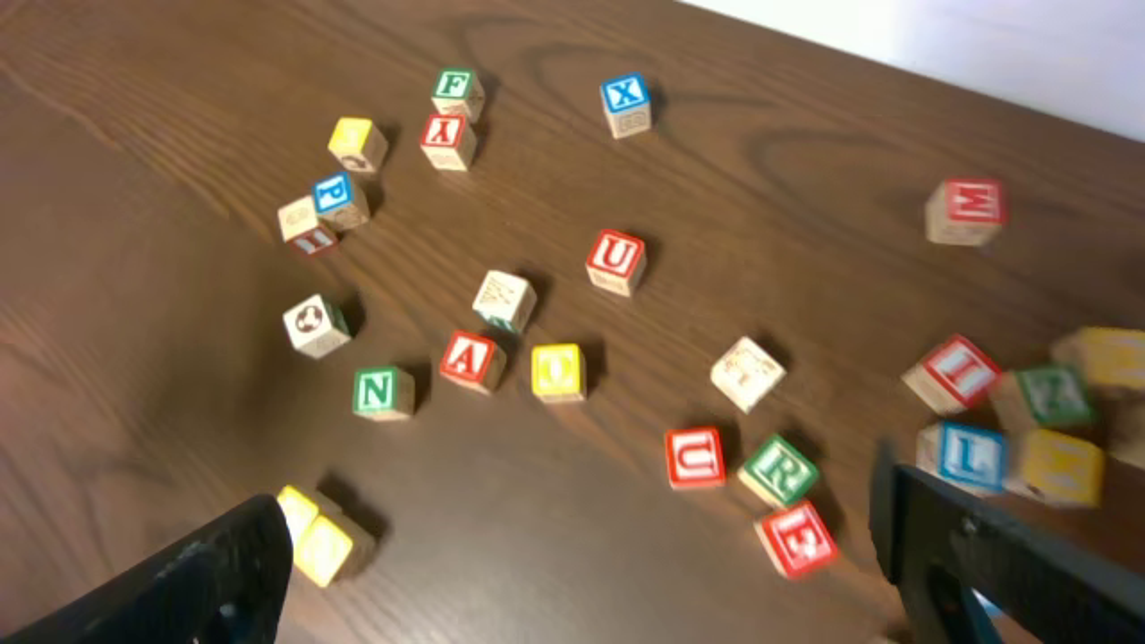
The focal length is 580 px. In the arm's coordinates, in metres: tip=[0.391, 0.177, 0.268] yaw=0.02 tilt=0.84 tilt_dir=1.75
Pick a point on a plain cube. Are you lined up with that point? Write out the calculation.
Plain cube: pixel (507, 296)
Where the gripper would land if lowered straight down: (645, 558)
Gap right in the image ≈ -0.082 m
Gap up in the image ≈ 0.159 m
Image right, in the arm's axes = (cos(yaw), sin(yaw)) = (cos(0.02), sin(0.02)) = (1.000, 0.020)
Image up, in the arm's axes = (-sin(yaw), cos(yaw)) = (-0.020, 1.000)
Move = gap right * image right + gap up * image up = -0.082 * (1.000, 0.020) + 0.159 * (-0.020, 1.000) = (-0.085, 0.157) m
Target = tip + move = (0.391, 0.177) + (-0.085, 0.157) = (0.306, 0.334) m
Length of the move = sqrt((-0.085)^2 + 0.157^2) = 0.179 m
Lined up (within 0.02 m)? 0.179 >= 0.02, so no
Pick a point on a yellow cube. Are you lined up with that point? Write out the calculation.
Yellow cube: pixel (1060, 458)
Where the gripper would land if lowered straight down: (645, 558)
Gap right in the image ≈ 0.217 m
Gap up in the image ≈ 0.048 m
Image right, in the arm's axes = (cos(yaw), sin(yaw)) = (cos(0.02), sin(0.02)) = (1.000, 0.020)
Image up, in the arm's axes = (-sin(yaw), cos(yaw)) = (-0.020, 1.000)
Move = gap right * image right + gap up * image up = 0.217 * (1.000, 0.020) + 0.048 * (-0.020, 1.000) = (0.216, 0.052) m
Target = tip + move = (0.391, 0.177) + (0.216, 0.052) = (0.607, 0.229) m
Length of the move = sqrt(0.216^2 + 0.052^2) = 0.222 m
Lined up (within 0.02 m)? 0.222 >= 0.02, so no
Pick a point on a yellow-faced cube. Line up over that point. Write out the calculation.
Yellow-faced cube: pixel (559, 358)
Where the gripper would land if lowered straight down: (645, 558)
Gap right in the image ≈ -0.047 m
Gap up in the image ≈ 0.114 m
Image right, in the arm's axes = (cos(yaw), sin(yaw)) = (cos(0.02), sin(0.02)) = (1.000, 0.020)
Image up, in the arm's axes = (-sin(yaw), cos(yaw)) = (-0.020, 1.000)
Move = gap right * image right + gap up * image up = -0.047 * (1.000, 0.020) + 0.114 * (-0.020, 1.000) = (-0.049, 0.113) m
Target = tip + move = (0.391, 0.177) + (-0.049, 0.113) = (0.342, 0.290) m
Length of the move = sqrt((-0.049)^2 + 0.113^2) = 0.123 m
Already lined up (within 0.02 m)? 0.123 >= 0.02, so no
